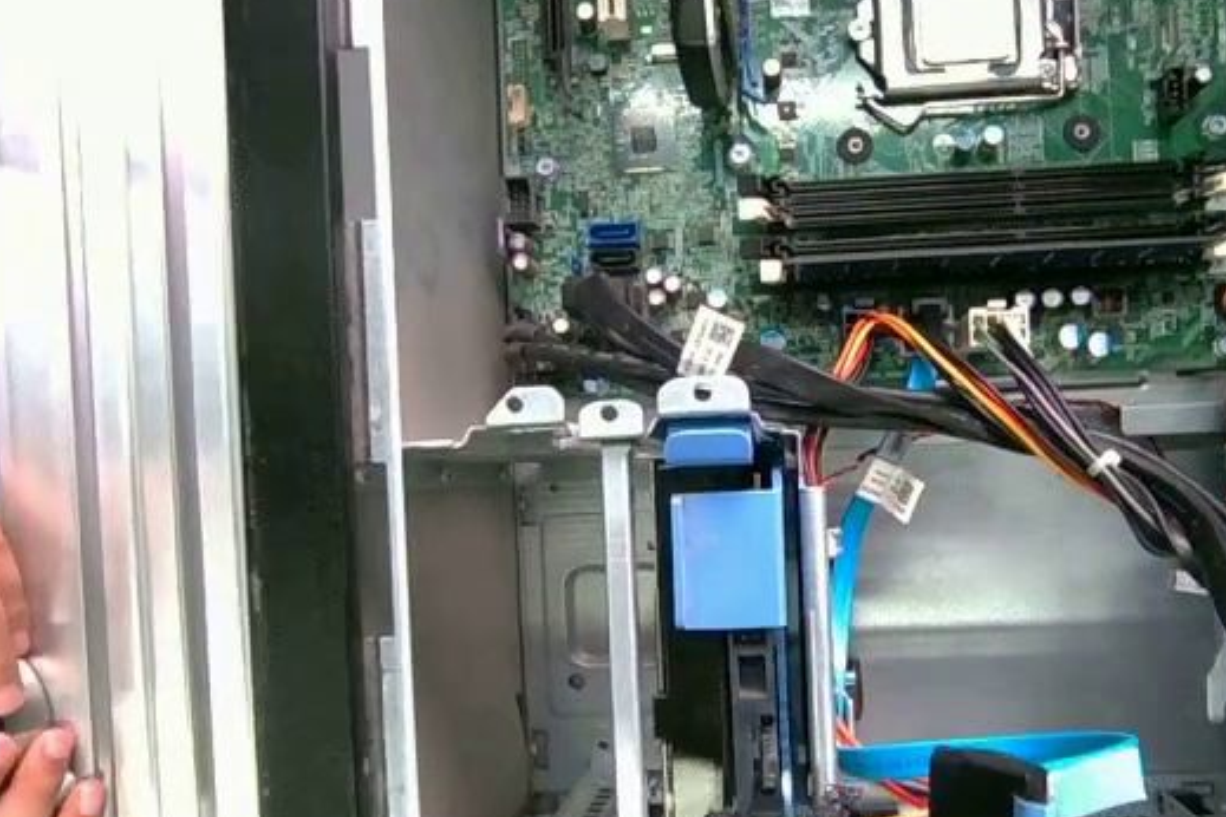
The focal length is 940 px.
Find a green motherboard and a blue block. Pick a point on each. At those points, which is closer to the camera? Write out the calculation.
Green motherboard: pixel (605, 138), depth ≈ 31.8 cm
Blue block: pixel (726, 532), depth ≈ 17.7 cm
Depths: 17.7 < 31.8
Answer: blue block
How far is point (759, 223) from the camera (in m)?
0.303
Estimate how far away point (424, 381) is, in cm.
24.1
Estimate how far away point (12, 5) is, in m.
0.351
